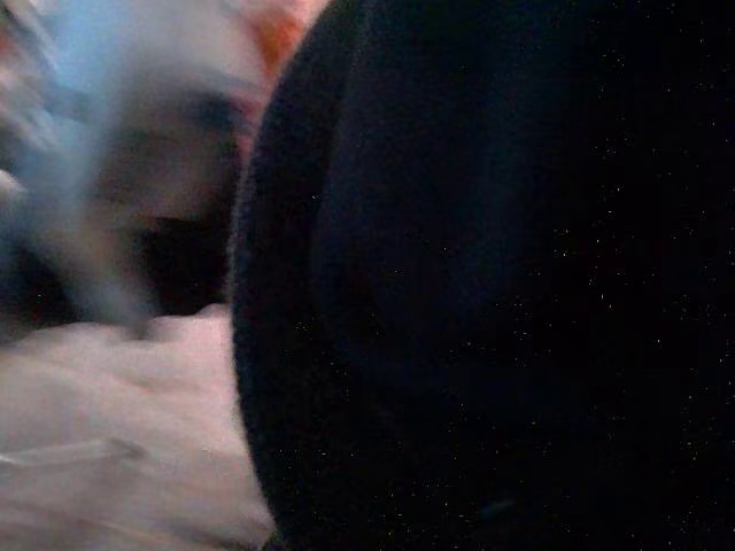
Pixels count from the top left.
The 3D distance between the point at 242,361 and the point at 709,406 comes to 0.058 m.
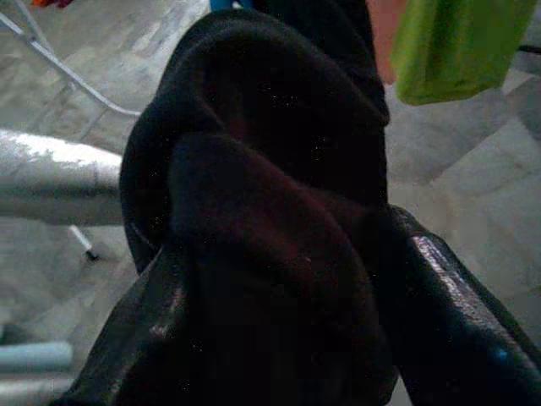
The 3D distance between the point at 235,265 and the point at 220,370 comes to 0.022 m.
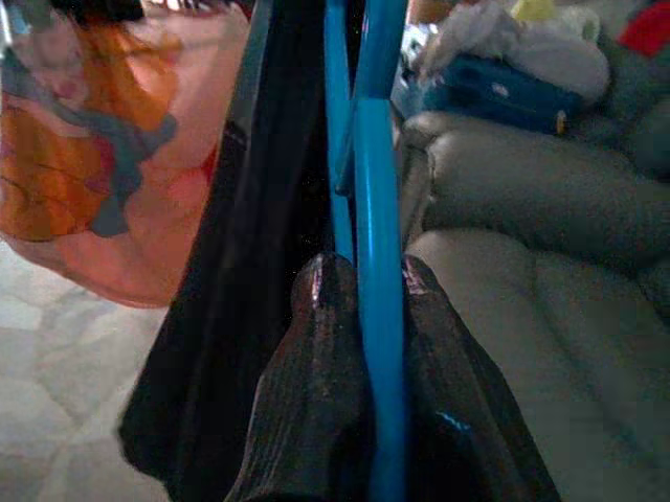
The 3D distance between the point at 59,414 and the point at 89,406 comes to 0.052 m.
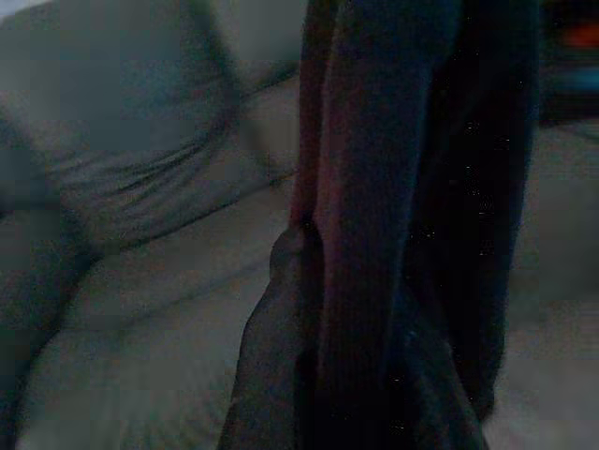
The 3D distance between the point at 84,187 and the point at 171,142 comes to 0.229 m.
